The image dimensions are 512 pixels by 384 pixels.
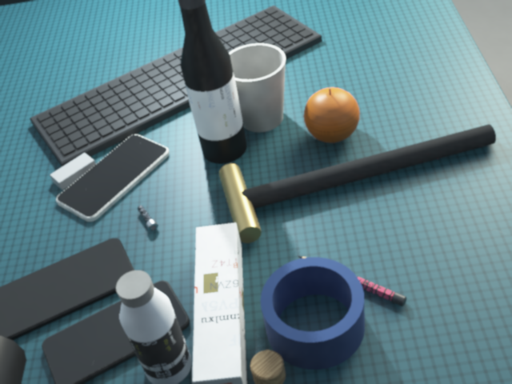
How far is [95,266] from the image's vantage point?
0.75 meters

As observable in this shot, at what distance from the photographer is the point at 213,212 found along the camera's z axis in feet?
2.61

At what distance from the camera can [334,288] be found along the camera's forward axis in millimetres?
671

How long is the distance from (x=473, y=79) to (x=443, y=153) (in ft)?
0.57

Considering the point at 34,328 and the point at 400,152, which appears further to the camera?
the point at 400,152

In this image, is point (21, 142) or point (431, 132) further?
point (21, 142)

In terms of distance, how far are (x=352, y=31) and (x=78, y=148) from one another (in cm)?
45.6

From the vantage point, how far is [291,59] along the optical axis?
3.283 ft

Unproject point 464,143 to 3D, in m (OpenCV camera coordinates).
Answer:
(0.249, -0.058, 0.793)

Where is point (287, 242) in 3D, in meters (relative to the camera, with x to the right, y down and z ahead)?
(0.036, 0.057, 0.746)

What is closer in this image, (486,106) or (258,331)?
(258,331)

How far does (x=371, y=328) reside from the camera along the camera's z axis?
653mm

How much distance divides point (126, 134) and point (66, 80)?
203 mm

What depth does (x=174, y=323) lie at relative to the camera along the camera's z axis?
1.962ft

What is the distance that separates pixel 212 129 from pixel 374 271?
26.6cm

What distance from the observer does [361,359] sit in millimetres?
631

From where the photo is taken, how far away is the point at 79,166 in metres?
0.87
